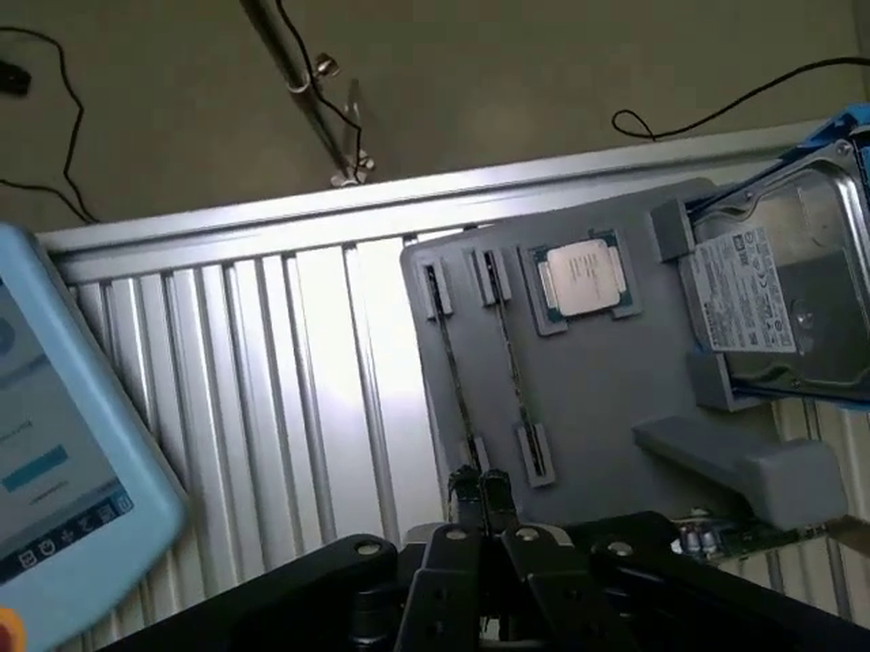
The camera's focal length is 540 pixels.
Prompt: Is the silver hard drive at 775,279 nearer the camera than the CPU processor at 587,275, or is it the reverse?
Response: the silver hard drive

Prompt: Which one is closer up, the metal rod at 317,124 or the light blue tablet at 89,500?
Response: the light blue tablet

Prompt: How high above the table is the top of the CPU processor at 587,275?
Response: 2.3 cm

